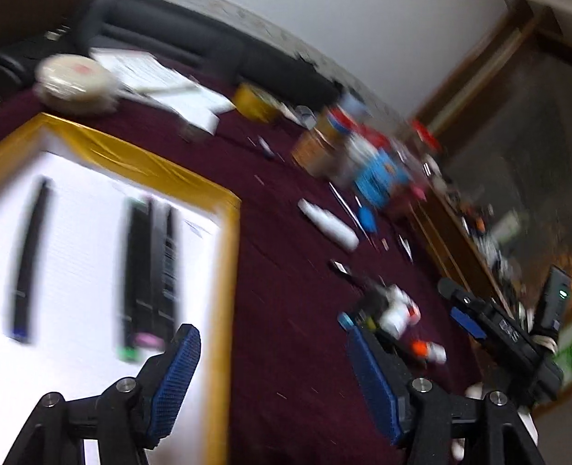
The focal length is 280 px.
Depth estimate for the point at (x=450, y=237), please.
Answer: Roughly 111.8cm.
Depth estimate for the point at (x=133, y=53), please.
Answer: Roughly 46.6cm.
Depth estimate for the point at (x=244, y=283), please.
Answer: Roughly 26.9cm.
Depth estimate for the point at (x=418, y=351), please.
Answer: Roughly 35.8cm.
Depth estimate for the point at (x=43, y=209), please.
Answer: Roughly 17.3cm.
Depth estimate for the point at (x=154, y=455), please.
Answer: Roughly 11.8cm.
